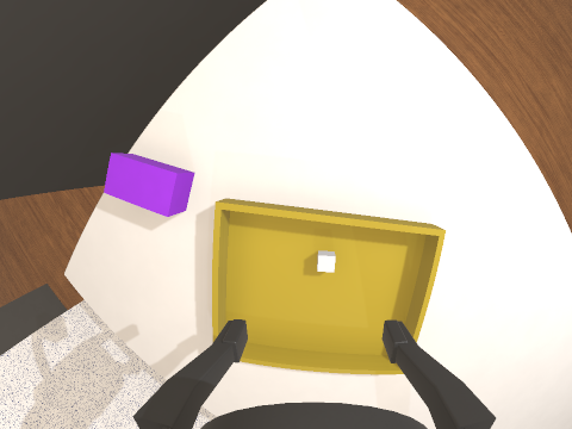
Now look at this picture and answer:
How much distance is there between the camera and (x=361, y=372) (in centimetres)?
30.9

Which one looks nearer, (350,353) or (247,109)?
(247,109)

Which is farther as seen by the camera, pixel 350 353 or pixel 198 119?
pixel 350 353

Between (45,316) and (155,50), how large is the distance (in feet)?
5.447

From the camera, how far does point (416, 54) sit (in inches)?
11.00

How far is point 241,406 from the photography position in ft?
1.249

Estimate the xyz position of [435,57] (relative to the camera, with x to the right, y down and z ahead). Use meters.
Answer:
(0.181, -0.197, 0.277)

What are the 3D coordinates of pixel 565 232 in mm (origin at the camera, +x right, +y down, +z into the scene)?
(442, 30, 288)

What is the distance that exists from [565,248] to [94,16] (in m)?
0.821

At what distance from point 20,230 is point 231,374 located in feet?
6.466

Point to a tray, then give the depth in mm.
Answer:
[315, 303], 336 mm

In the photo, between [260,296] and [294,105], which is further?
[260,296]

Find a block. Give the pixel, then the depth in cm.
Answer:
[325,261], 30.6 cm

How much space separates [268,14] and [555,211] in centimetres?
49.7

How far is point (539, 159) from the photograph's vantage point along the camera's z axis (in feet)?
3.187

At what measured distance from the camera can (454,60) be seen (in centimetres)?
27.4

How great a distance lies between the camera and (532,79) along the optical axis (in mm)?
909

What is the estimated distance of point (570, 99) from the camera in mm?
884

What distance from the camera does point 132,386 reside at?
49.5 cm
